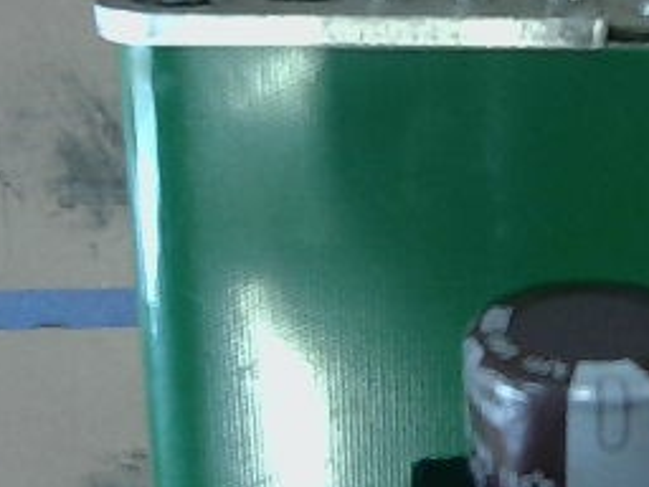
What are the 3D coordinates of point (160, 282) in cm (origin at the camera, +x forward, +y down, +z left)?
(20.9, 0.6, 2.7)

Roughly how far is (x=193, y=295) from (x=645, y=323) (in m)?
0.088

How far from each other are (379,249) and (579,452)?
0.236ft

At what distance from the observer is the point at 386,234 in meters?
0.199

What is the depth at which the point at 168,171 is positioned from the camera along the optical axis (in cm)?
20.0

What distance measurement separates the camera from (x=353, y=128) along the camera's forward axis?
192mm

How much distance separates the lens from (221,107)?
0.635 feet

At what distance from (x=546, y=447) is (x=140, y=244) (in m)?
0.095

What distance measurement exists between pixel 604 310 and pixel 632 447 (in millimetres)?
21

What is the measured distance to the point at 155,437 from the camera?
0.223 meters

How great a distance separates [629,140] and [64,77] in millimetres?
137

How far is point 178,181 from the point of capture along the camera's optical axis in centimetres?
20.0

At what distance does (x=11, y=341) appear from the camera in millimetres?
298

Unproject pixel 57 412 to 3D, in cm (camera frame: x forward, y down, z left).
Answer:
(30.4, 4.0, 6.4)

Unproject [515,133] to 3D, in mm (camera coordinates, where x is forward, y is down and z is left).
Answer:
(189, -18, -31)

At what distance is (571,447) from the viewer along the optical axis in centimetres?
13.5

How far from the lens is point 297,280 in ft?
0.670

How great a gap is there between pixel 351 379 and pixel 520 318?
0.066 m
